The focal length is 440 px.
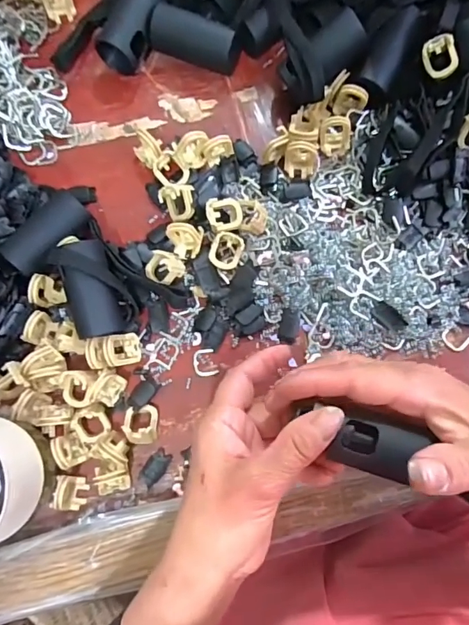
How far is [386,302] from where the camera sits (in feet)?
1.000

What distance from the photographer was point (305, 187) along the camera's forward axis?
329 mm

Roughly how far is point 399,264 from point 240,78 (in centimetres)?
19.0

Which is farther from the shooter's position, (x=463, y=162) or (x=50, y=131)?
(x=50, y=131)

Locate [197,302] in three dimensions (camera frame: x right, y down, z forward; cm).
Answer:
(-2.6, -0.7, 32.4)

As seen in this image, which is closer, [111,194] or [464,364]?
[464,364]

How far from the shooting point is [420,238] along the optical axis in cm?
31.9

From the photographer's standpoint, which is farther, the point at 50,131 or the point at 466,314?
the point at 50,131

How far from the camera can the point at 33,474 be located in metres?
0.267

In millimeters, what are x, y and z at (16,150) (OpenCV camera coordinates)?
(-159, -118, 350)

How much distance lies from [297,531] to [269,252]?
0.190 meters

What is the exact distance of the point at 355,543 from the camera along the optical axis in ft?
1.174

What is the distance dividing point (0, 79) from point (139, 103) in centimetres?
9.8

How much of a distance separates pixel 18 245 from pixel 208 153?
0.480 ft

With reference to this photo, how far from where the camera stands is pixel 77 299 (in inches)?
11.57

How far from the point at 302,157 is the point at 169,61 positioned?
133mm

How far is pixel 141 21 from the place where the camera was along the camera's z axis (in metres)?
0.338

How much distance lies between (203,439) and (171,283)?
13.2cm

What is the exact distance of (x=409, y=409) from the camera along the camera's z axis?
20.7cm

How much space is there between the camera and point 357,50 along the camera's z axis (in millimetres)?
316

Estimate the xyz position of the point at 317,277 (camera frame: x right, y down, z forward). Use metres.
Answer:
(0.059, -0.024, 0.312)
